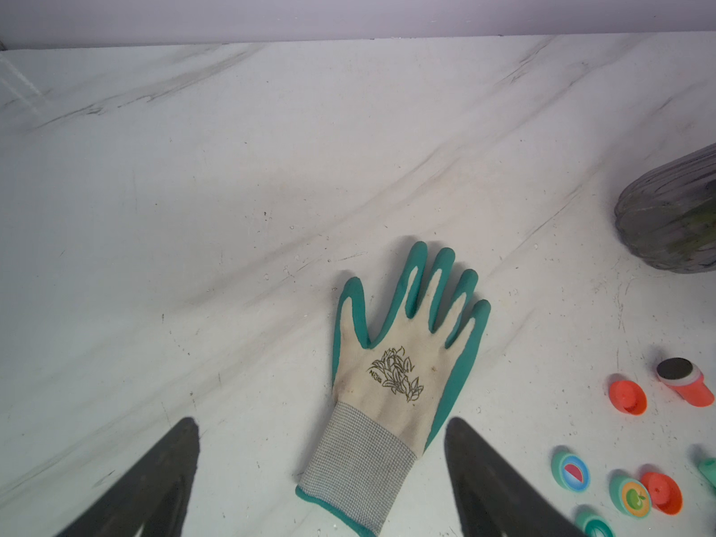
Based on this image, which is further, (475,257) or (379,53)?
(379,53)

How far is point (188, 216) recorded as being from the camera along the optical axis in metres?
0.280

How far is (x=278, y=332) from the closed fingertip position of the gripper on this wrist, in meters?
0.179

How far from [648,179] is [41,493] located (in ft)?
1.900

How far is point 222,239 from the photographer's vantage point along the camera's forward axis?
0.279 m

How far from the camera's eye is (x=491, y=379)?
282 millimetres

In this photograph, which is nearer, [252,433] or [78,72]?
[252,433]

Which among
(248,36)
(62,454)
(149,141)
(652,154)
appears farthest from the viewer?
(652,154)

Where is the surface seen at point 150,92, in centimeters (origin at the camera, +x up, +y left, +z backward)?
(18.6, 23.5, -31.5)

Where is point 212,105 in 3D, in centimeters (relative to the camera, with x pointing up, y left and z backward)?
(17.1, 16.5, -32.1)

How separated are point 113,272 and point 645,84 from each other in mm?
649

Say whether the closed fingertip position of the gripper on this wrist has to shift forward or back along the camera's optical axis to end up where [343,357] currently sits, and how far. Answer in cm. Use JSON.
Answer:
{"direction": "forward", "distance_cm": 15.9}

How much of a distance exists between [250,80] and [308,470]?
377 mm

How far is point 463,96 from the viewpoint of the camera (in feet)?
1.230

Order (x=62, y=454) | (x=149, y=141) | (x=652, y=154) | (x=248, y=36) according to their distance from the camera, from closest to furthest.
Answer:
(x=62, y=454) → (x=149, y=141) → (x=248, y=36) → (x=652, y=154)

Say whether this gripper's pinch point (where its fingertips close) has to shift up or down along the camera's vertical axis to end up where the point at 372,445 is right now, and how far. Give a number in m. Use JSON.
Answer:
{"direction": "down", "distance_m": 0.081}

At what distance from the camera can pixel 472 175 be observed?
34.3cm

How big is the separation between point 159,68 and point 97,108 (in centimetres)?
8.1

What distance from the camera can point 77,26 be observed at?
0.321m

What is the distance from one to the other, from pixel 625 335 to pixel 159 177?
47.8 cm

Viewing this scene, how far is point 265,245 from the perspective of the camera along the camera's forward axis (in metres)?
0.284

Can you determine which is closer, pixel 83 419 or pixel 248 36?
pixel 83 419

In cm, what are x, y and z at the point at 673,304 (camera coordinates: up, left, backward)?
(-3.3, -30.7, -33.3)

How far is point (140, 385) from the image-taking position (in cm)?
23.4

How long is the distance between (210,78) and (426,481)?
437 millimetres

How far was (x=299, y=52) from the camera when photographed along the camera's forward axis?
1.183 feet

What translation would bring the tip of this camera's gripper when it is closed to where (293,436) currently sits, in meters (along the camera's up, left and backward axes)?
(-0.078, 0.043, -0.146)
